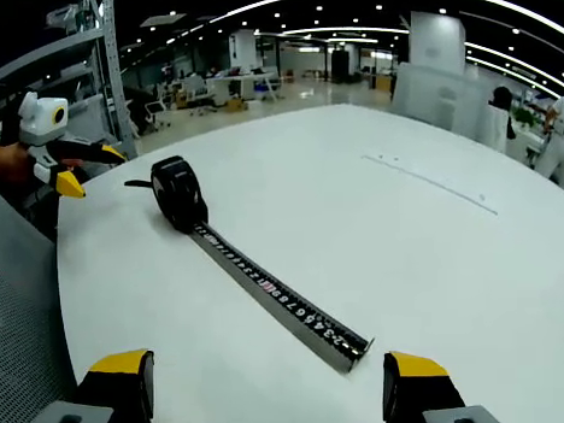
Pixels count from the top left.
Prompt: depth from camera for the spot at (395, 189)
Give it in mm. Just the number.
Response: 365

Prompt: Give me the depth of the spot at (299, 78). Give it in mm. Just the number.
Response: 5375

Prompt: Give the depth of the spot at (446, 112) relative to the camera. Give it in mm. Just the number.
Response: 868

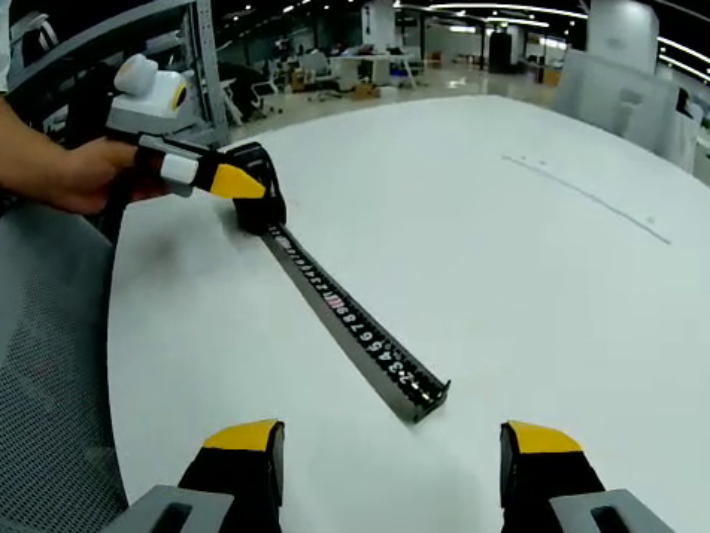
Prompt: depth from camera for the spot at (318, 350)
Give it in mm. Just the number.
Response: 201

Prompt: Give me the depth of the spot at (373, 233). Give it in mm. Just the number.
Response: 290

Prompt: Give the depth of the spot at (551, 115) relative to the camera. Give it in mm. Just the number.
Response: 612

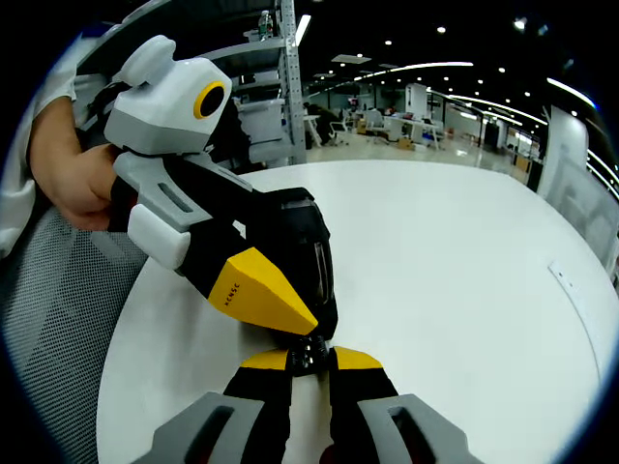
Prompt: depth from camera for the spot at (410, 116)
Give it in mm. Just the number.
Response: 3918

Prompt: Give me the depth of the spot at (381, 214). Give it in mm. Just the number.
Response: 283

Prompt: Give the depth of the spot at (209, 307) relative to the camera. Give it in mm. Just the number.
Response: 169

